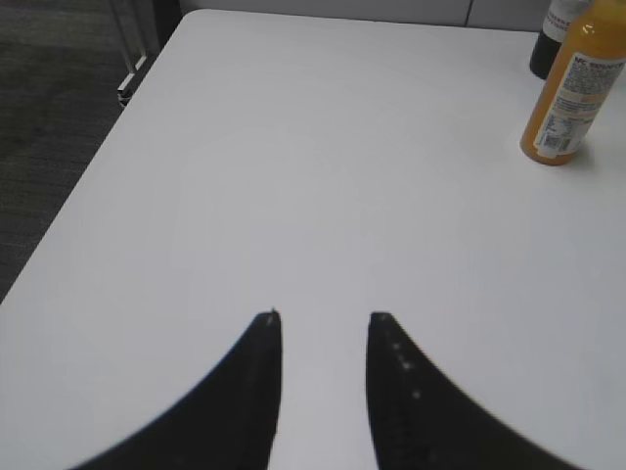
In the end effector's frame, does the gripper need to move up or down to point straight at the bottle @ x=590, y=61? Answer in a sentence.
Move the gripper up.

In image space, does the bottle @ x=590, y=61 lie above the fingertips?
Yes.

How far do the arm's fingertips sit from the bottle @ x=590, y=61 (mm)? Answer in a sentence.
That's about 389 mm.

